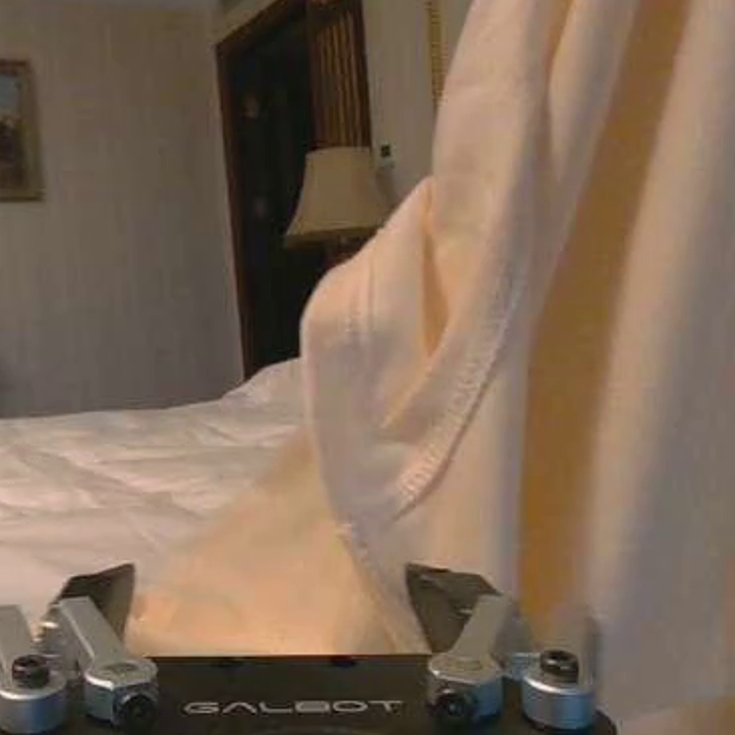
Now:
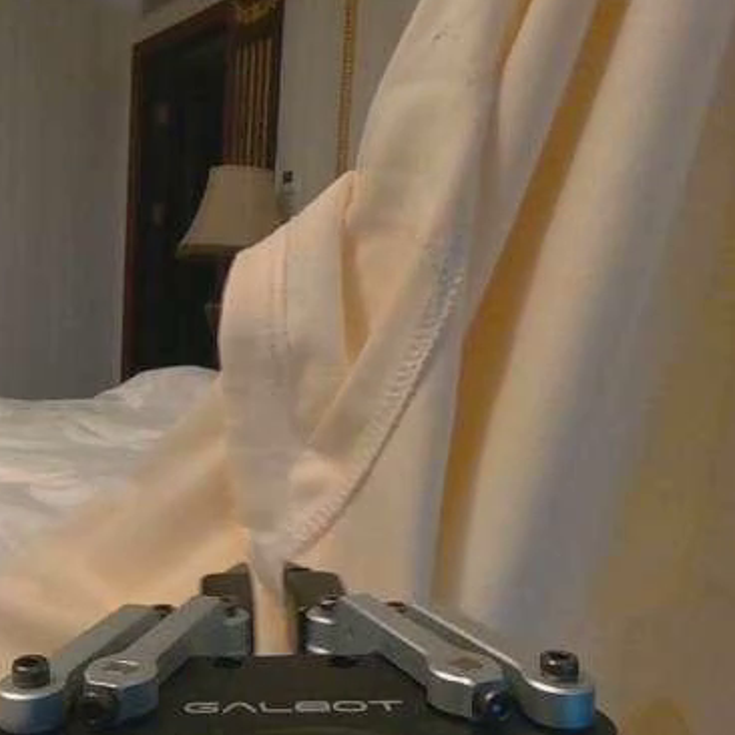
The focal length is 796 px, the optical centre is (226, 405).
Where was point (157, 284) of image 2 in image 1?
[269, 276]
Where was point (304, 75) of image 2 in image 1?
[390, 44]
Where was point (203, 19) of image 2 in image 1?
[281, 6]
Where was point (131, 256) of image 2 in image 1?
[240, 252]
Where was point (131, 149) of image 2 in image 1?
[226, 148]
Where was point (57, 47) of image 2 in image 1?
[143, 61]
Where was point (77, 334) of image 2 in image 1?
[197, 336]
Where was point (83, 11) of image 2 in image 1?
[163, 21]
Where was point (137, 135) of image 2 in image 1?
[230, 133]
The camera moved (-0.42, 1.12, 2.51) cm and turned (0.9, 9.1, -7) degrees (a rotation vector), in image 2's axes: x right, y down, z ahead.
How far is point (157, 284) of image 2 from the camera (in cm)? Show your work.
Match in image 1: (269, 276)
Lens distortion: small
Corrected for the turn = (269, 276) rotated by (-0.9, -9.1, 7) degrees = (157, 287)
Shift in y = 287 - 284 = 3 px, too small to triangulate
Depth ≈ 394.7 cm
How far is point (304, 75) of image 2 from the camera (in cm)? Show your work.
Match in image 1: (390, 44)
Lens distortion: small
Corrected for the turn = (390, 44) rotated by (-0.9, -9.1, 7) degrees = (301, 82)
Shift in y = 82 - 75 = 7 px, too small to triangulate
Depth ≈ 292.2 cm
